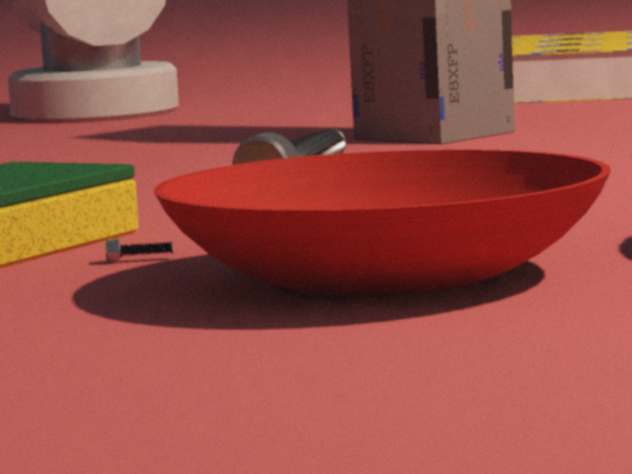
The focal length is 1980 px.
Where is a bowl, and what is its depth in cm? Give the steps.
Pixel: (383, 235)
Edge pixels: (184, 233), (584, 214)
Apparent size = sqrt((584 - 184)^2 + (233 - 214)^2) = 400 px
True size ≈ 14.0 cm
Depth = focal length * true size / apparent size = 1980 * 14.0 / 400 = 69.3 cm
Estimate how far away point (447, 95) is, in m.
1.16
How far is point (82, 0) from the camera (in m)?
1.41
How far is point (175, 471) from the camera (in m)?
0.48
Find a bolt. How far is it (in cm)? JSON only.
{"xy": [118, 251], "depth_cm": 79.0}
